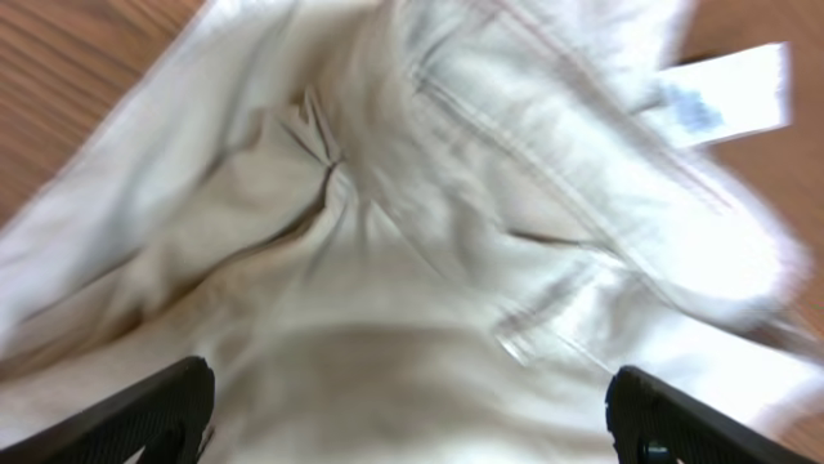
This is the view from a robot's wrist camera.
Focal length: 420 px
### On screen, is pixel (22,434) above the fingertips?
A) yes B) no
B) no

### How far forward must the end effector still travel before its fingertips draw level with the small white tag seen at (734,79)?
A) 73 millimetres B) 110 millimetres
B) 110 millimetres

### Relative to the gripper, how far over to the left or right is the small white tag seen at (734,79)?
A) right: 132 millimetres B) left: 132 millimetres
A) right: 132 millimetres

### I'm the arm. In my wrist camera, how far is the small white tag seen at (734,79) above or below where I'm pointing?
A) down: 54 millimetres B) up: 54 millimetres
B) up: 54 millimetres

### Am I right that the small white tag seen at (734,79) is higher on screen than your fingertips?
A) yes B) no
A) yes

